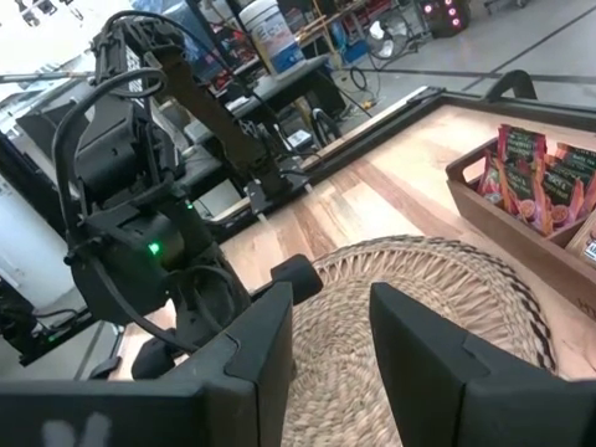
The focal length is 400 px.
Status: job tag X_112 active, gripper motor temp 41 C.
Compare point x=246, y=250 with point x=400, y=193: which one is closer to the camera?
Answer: point x=400, y=193
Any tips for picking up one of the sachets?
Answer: Pinch the top edge gently, lift straight up
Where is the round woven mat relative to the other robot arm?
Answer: The woven mat is on the table, to the right of the black robot arm.
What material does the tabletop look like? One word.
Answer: Wood
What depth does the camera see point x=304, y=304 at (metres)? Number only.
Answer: 0.478
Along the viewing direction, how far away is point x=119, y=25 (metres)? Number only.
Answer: 0.415
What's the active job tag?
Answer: X_112
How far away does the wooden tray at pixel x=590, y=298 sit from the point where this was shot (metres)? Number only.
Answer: 0.278
